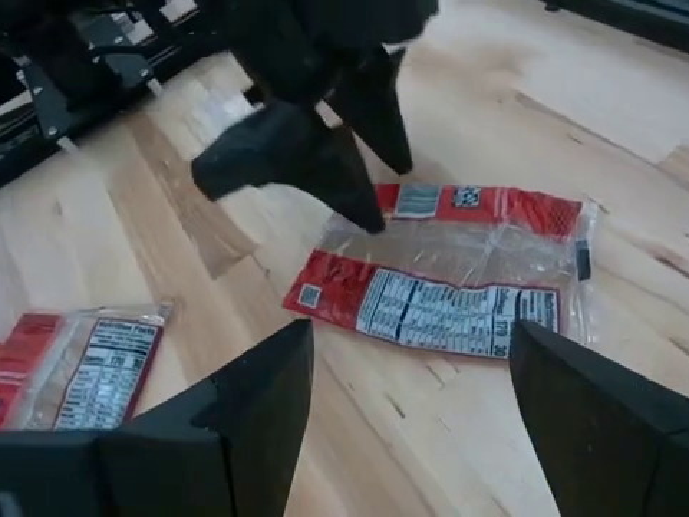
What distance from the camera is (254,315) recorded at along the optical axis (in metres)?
0.299

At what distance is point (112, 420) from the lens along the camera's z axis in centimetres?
28.1

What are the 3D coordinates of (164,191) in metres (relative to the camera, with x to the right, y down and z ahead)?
(-0.151, -0.056, 0.398)

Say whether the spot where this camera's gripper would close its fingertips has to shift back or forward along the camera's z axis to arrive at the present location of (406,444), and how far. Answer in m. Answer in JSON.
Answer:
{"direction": "forward", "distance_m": 0.118}

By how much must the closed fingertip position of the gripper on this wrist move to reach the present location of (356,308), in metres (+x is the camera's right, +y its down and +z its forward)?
(-0.010, 0.009, 0.150)

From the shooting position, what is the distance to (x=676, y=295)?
0.223 meters

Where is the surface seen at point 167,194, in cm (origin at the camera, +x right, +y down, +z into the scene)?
(-14.7, -5.3, 39.5)

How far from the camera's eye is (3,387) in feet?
0.974

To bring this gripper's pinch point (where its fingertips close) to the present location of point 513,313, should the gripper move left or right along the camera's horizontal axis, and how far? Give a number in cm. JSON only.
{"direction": "right", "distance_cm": 7.0}

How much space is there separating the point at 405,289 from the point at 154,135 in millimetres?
320

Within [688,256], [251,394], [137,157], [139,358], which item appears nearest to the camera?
[251,394]

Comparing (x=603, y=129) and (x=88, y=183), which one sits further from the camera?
(x=88, y=183)

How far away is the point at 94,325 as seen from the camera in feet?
1.036

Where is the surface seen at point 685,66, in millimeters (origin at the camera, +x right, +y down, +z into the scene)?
(232, -130, 300)

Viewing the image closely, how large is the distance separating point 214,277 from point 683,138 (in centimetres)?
31.5

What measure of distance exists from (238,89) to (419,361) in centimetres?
32.7

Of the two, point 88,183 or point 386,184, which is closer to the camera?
point 386,184

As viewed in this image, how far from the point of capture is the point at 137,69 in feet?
1.571

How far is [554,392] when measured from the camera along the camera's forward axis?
0.082 metres

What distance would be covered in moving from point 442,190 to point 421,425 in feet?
0.463

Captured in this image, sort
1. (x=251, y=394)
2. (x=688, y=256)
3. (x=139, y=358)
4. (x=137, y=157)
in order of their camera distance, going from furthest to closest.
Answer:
(x=137, y=157)
(x=139, y=358)
(x=688, y=256)
(x=251, y=394)

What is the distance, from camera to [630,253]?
9.54 inches

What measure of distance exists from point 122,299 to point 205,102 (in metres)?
0.213

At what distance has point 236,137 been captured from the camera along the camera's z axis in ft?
0.690

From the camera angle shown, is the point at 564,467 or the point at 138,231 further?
the point at 138,231

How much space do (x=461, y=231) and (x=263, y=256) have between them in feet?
0.451

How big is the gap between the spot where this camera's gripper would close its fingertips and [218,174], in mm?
139
